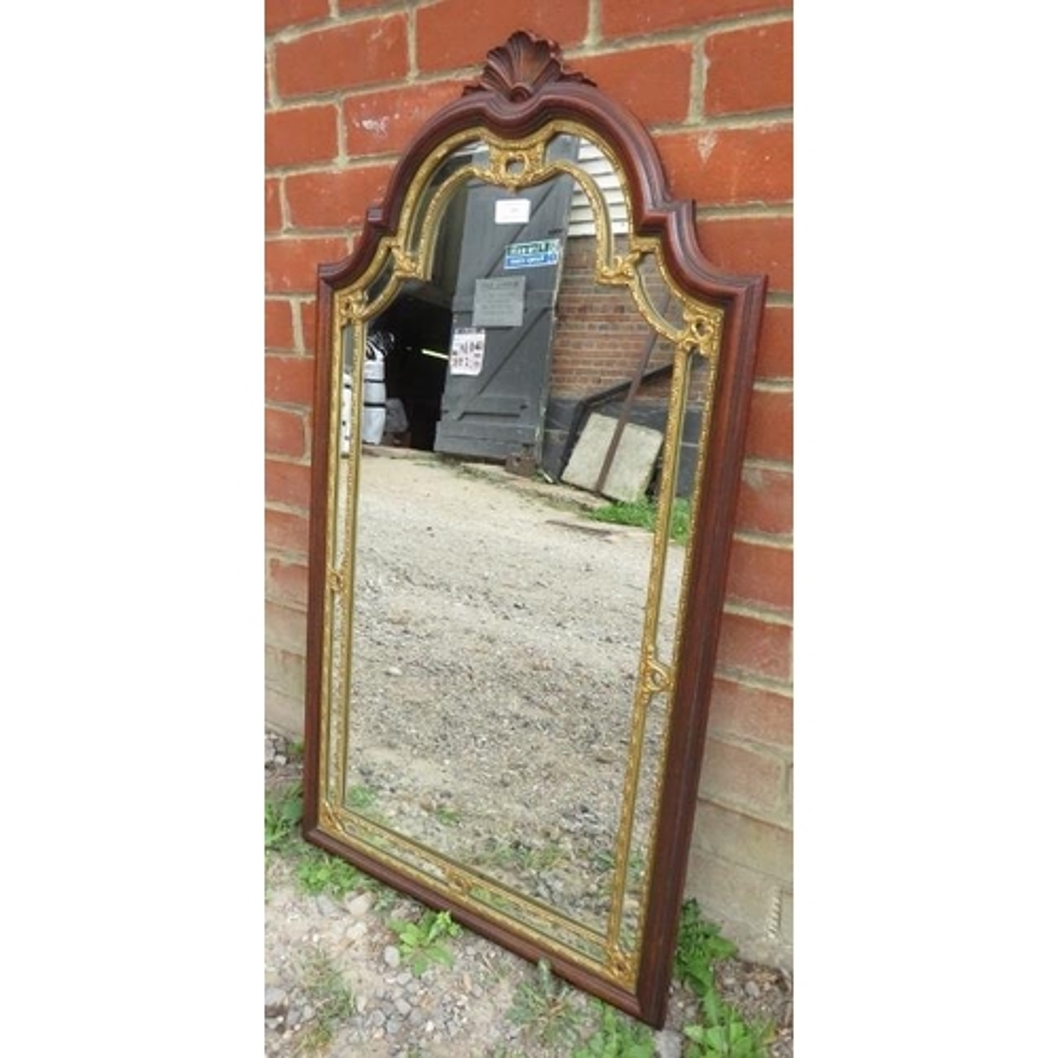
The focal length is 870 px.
From the wooden mirror frame seen at (532, 108), how far is the carved shell cornice seen at (523, 68)? 5.2 centimetres
The wooden mirror frame seen at (532, 108), length end to end? 104.4 centimetres
Camera-to-carved shell cornice range? 95.8 centimetres
